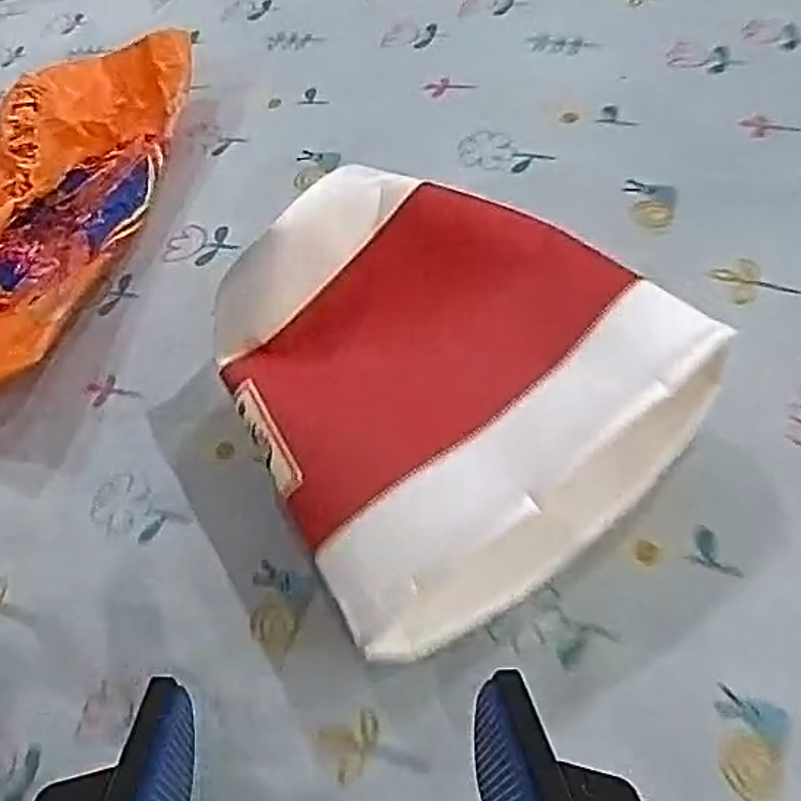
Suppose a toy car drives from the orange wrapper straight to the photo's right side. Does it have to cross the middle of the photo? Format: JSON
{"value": "yes"}

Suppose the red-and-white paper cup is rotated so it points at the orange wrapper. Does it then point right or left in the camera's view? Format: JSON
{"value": "left"}

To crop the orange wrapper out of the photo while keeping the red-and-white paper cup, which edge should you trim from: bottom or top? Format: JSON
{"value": "top"}

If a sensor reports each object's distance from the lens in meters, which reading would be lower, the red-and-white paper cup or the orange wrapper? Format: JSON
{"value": "the red-and-white paper cup"}

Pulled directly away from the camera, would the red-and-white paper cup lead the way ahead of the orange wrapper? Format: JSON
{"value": "no"}

